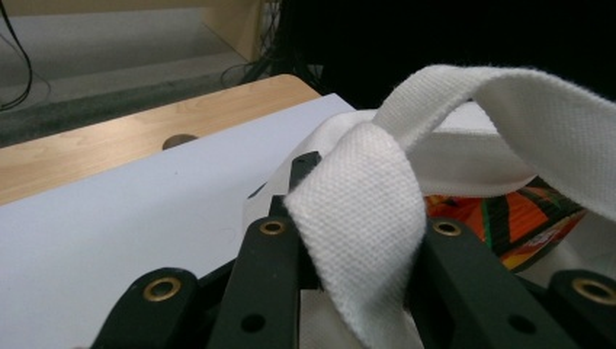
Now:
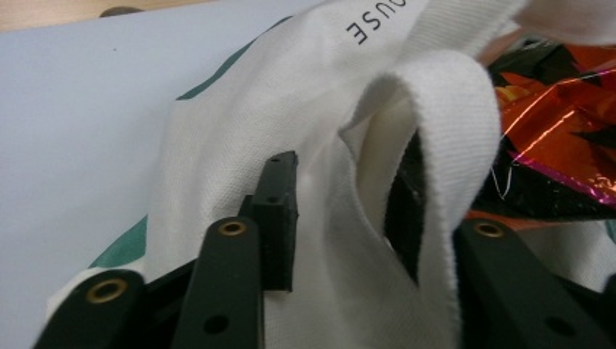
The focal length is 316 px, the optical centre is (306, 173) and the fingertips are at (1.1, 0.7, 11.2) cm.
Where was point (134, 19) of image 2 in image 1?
[190, 146]
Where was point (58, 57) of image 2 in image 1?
[137, 186]
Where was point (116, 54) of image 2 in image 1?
[179, 176]
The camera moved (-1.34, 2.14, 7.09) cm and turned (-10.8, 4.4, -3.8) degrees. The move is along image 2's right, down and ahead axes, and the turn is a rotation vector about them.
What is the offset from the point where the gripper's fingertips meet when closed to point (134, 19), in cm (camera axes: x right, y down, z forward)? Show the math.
Same point in image 1: (190, 146)
Lens distortion: small
Corrected for the turn = (190, 146) rotated by (10.8, -4.4, 3.8) degrees = (161, 73)
Parallax in y = 73 - 19 = 54 px
Pixels from centre = 73 - 173 = -100 px
Depth = (focal length * move down - pixels from centre * move ahead) / parallax = (316 * 2.14 - (-100) * 7.09) / 54 = (676.24 - (-709)) / 54 = 1385.24 / 54 = 25.7 cm
Right of the camera ~ -14.2 cm
Down from the camera ~ -12.6 cm
From the fingertips = (right, down, depth) - fingertips = (-14.2, -12.6, 25.7) - (1.1, 0.7, 11.2) = (-15.3, -13.3, 14.5) cm
Between the fingers? no
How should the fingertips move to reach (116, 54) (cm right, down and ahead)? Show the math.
Same point in image 1: (179, 176)
Lens distortion: small
Corrected for the turn = (179, 176) rotated by (10.8, -4.4, 3.8) degrees = (149, 105)
Parallax in y = 105 - 54 = 51 px
Pixels from centre = 105 - 173 = -68 px
Depth = (focal length * move down - pixels from centre * move ahead) / parallax = (316 * 2.14 - (-68) * 7.09) / 51 = (676.24 - (-482.12)) / 51 = 1158.36 / 51 = 22.7 cm
Right of the camera ~ -13.8 cm
Down from the camera ~ -8.7 cm
From the fingertips = (right, down, depth) - fingertips = (-13.8, -8.7, 22.7) - (1.1, 0.7, 11.2) = (-14.9, -9.4, 11.5) cm
Between the fingers? no
